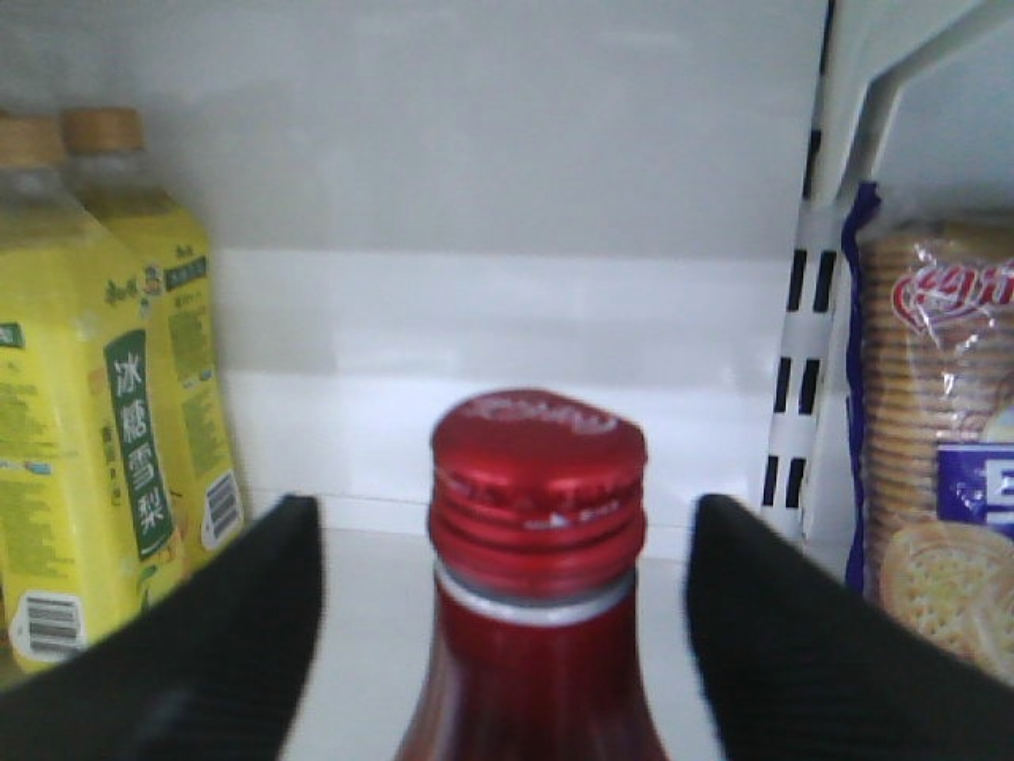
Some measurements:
The red cap at pixel x=539, y=466: how wide?
Options: 0.024 metres | 0.013 metres
-> 0.024 metres
What is the true 3D distance from the red cap at pixel x=539, y=466 to the biscuit pack at pixel x=943, y=460?
Options: 0.941 metres | 0.461 metres | 0.226 metres
-> 0.226 metres
depth from camera for the red cap at pixel x=539, y=466
Options: 0.086 metres | 0.050 metres
-> 0.086 metres
